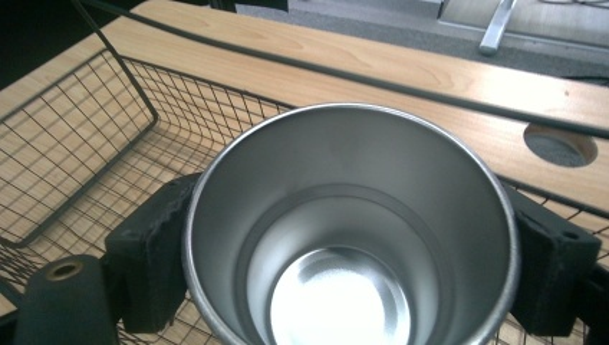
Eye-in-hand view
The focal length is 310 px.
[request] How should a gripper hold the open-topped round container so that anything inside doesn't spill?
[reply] Keep it upright.
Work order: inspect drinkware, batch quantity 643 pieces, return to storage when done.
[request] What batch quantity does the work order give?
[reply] The work order gives a batch quantity of 643 pieces.
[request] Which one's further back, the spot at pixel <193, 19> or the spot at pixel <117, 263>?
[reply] spot at pixel <193, 19>
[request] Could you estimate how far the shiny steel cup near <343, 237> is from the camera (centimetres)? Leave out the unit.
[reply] 11.7
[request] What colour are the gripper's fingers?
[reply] The gripper's fingers are black.
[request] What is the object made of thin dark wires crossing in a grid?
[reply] It is a wire basket.
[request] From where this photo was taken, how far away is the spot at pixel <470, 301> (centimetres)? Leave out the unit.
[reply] 7.5
